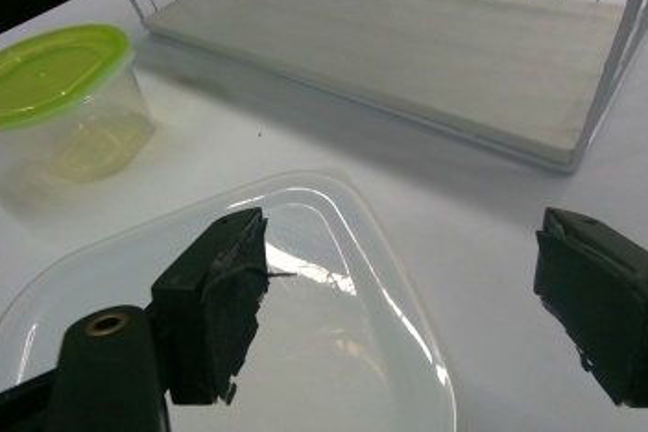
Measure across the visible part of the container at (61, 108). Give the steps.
True size ≈ 9.7 cm
Opposite edges: (39, 36), (80, 182)
Apparent size = √((80 - 39)² + (182 - 36)²) = 152 px
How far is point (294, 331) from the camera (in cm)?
18.0
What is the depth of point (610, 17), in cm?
27.0
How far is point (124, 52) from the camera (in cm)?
24.3
